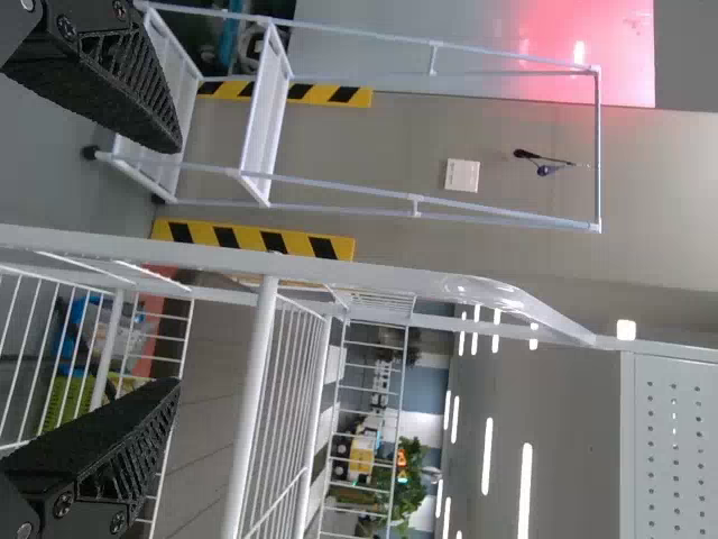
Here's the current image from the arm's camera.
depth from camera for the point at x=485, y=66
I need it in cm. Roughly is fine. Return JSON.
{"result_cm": 173}
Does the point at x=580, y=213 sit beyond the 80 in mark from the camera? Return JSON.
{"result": false}
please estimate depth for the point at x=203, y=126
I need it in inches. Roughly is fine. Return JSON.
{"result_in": 71}
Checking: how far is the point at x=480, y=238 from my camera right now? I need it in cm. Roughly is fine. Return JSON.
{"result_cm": 156}
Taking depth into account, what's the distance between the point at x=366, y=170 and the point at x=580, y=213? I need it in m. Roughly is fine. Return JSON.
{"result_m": 0.78}
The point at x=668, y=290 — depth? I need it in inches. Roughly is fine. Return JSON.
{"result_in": 58}
